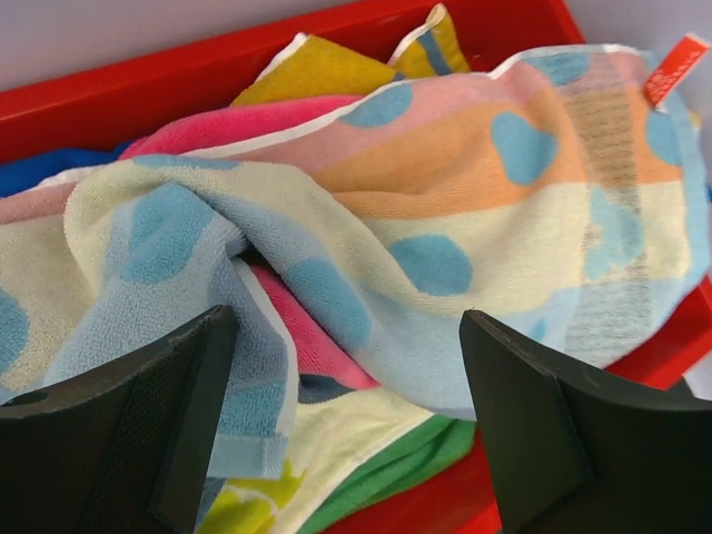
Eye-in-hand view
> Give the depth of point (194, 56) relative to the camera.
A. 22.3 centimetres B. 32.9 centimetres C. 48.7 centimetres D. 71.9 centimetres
A. 22.3 centimetres
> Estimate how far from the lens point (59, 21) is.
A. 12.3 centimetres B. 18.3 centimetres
B. 18.3 centimetres
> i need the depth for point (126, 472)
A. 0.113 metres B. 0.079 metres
B. 0.079 metres
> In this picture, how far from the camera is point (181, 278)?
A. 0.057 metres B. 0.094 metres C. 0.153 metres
C. 0.153 metres
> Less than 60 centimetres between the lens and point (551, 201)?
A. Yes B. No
A. Yes
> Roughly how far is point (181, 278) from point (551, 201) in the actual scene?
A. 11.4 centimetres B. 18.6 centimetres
B. 18.6 centimetres
